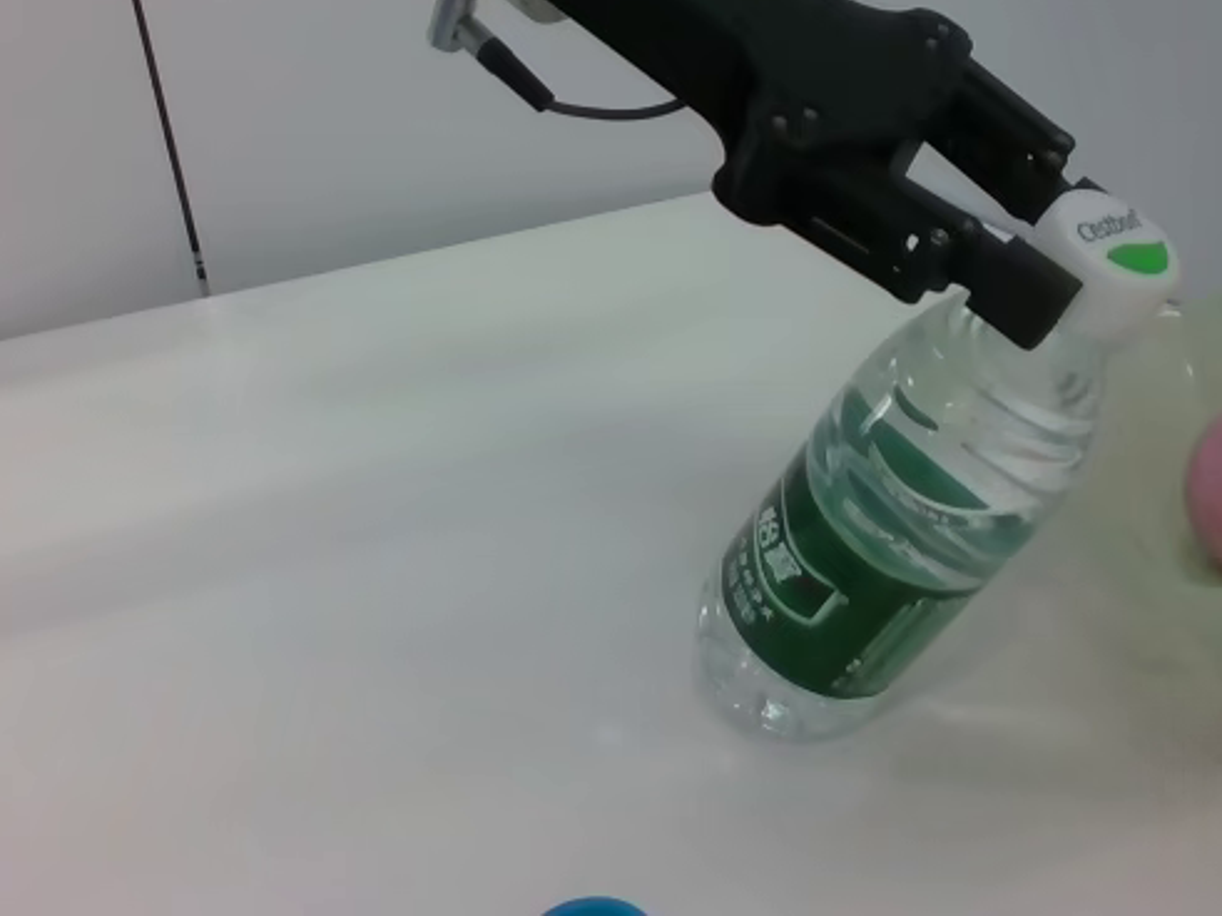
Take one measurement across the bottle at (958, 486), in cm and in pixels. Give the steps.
True size ≈ 5.7 cm
Endpoints: (844, 390), (1023, 541)
Size in the image = √((1023 − 844)² + (541 − 390)²) = 234 px
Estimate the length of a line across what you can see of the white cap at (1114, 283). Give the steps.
True size ≈ 3.8 cm
Endpoints: (1082, 189), (1133, 335)
Size in the image = √((1133 − 1082)² + (335 − 189)²) = 155 px
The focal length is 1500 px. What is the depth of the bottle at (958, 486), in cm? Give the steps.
Distance = focal length × true size / size in the image = 1500 × 5.7 / 234 = 36.5 cm
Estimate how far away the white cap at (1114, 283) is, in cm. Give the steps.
Distance = focal length × true size / size in the image = 1500 × 3.8 / 155 = 36.8 cm
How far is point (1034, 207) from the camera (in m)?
0.382
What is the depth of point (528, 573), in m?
0.535
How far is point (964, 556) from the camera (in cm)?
37.0
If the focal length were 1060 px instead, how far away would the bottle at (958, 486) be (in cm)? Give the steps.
Distance = focal length × true size / size in the image = 1060 × 5.7 / 234 = 25.8 cm
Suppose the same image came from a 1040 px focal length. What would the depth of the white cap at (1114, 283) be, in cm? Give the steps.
Distance = focal length × true size / size in the image = 1040 × 3.8 / 155 = 25.5 cm
